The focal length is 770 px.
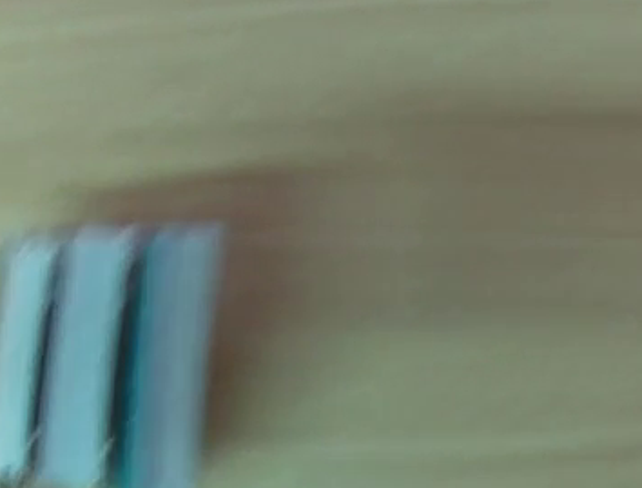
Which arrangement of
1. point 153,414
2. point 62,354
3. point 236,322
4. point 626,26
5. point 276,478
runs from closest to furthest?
1. point 153,414
2. point 62,354
3. point 276,478
4. point 236,322
5. point 626,26

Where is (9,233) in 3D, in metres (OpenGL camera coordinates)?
(-0.148, 0.003, -0.334)

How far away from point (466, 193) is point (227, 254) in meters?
0.103

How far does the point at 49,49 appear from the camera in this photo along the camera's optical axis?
1.211 ft

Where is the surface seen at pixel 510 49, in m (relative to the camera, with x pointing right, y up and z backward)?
(0.085, 0.088, -0.334)

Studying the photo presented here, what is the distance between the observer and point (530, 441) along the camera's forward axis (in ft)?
0.897

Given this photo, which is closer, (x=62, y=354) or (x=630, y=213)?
(x=62, y=354)

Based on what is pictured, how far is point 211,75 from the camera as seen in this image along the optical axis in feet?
1.144

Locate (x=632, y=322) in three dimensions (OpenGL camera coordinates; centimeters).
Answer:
(12.2, -3.2, -28.4)

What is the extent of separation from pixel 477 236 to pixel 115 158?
16.7 centimetres

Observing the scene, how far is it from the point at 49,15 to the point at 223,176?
5.88 inches

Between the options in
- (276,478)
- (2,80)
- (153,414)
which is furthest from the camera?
(2,80)

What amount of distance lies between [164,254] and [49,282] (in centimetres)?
5.8

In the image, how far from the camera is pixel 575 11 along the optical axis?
338 millimetres

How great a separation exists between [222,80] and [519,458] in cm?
20.9

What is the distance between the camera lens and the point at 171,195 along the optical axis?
1.083ft

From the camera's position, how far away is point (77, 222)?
1.086 ft

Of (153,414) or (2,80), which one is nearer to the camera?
(153,414)

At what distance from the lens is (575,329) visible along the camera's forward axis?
0.286 m

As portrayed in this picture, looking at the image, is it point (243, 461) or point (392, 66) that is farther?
point (392, 66)

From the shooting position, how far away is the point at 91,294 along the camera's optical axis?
245mm

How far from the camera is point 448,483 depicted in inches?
10.74

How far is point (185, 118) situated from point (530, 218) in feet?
0.523
